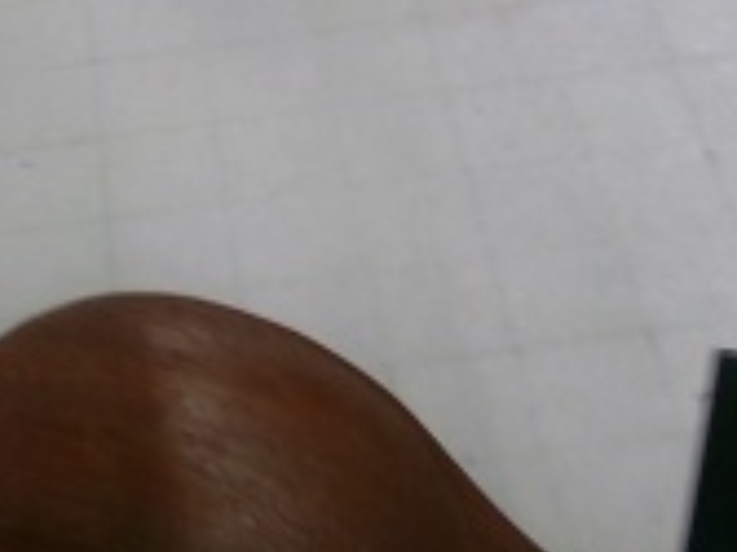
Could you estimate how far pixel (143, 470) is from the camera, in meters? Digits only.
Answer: 0.147
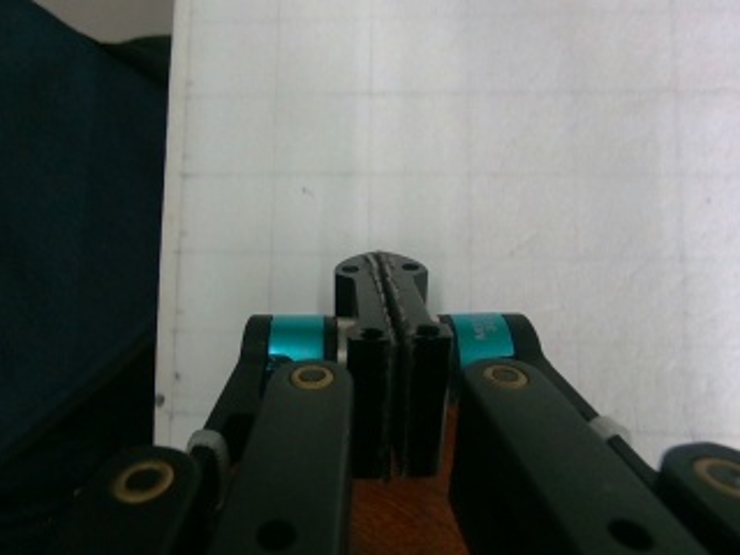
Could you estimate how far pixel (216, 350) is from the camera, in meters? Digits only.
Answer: 0.118
